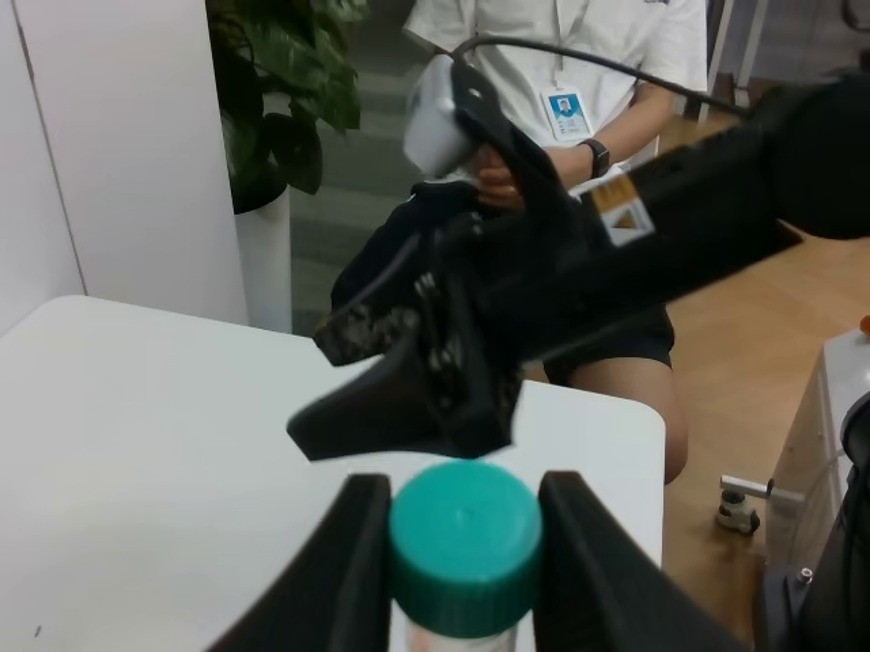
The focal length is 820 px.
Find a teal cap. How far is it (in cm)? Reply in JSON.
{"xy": [466, 529], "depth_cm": 10.3}
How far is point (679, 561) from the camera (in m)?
1.427
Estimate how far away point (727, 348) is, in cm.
196.2
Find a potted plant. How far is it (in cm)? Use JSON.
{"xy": [276, 48], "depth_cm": 116.7}
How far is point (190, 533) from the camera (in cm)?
55.0
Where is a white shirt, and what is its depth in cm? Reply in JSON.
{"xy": [657, 37], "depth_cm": 114.3}
